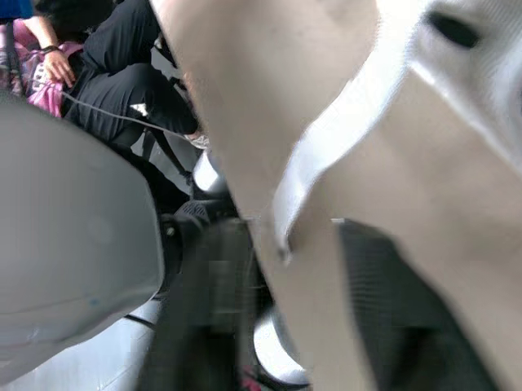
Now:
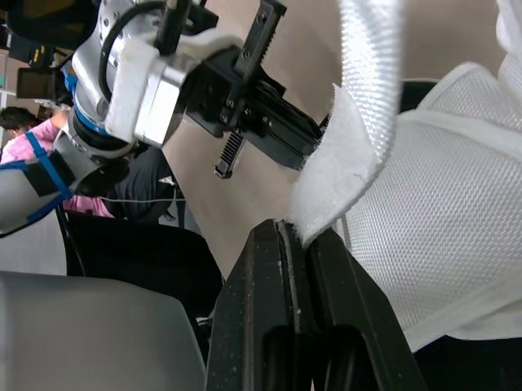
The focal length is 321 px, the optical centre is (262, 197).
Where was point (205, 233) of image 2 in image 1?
[195, 95]
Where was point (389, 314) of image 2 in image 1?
on the gripper
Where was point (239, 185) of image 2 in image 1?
[253, 36]
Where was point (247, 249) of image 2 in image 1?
on the gripper
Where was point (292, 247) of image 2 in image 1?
on the gripper
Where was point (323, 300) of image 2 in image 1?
on the gripper
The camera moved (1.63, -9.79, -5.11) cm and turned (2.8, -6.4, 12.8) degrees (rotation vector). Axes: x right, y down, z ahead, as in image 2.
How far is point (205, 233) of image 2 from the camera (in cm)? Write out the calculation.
In image 1: (195, 95)
Lens distortion: small
With the camera's turn undone = (195, 95) rotated by (-2.8, 6.4, -12.8) degrees = (214, 127)
Disparity in y = 127 - 233 = -106 px
Pixels from centre = 127 - 197 = -70 px
Depth = (focal length * move down - pixels from centre * move ahead) / disparity = (321 * (-9.79) - (-70) * (-5.11)) / (-106) = (-3142.59 - 357.7) / (-106) = -3500.29 / (-106) = 33.0 cm
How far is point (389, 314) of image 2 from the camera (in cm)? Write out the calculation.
In image 1: it moves with the camera, so can't triangulate
Depth by eye ≈ 6.2 cm
